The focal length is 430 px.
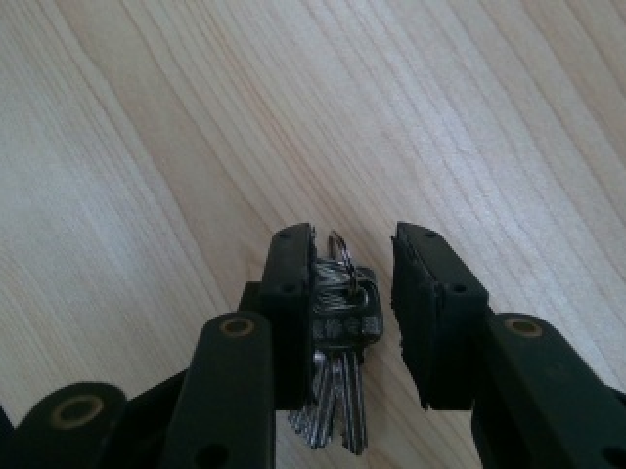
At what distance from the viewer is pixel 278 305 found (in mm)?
75

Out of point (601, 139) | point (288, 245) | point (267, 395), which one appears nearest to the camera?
point (267, 395)

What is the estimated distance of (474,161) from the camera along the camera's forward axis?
12.7cm

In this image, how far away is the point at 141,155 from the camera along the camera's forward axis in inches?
5.40

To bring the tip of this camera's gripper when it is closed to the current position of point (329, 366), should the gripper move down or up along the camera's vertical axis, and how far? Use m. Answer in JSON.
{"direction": "down", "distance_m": 0.027}

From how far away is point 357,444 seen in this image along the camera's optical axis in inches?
4.50

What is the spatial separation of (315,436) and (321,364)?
0.068 feet

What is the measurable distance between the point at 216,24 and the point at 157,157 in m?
0.046

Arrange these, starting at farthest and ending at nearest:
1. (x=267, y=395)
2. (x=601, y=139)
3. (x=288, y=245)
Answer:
1. (x=601, y=139)
2. (x=288, y=245)
3. (x=267, y=395)

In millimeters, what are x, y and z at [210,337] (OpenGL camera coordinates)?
(-16, -17, -68)

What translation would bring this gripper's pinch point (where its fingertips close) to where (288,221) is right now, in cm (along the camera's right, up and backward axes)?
(-1.8, 1.0, -2.1)

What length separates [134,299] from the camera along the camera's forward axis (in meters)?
0.139

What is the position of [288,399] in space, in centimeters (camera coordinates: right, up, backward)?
(-0.5, -3.1, -8.0)

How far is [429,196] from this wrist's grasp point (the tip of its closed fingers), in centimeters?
3.5

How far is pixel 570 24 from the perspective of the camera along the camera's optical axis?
124 mm

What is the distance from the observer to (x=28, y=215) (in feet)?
0.464

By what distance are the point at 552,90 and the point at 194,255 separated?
4.73 inches

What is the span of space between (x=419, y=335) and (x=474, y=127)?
7.4cm

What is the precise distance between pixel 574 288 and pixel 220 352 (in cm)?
11.0

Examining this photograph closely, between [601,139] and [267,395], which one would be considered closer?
[267,395]

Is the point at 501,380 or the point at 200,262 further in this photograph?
the point at 200,262

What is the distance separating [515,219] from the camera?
0.415 feet

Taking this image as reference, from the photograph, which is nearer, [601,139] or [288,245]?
[288,245]

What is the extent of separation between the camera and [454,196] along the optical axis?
0.420ft

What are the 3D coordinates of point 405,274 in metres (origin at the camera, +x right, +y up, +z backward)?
(0.020, -0.009, -0.091)

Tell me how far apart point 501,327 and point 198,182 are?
0.100 m

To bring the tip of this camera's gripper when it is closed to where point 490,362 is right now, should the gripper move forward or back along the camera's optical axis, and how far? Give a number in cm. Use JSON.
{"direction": "back", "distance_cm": 4.5}
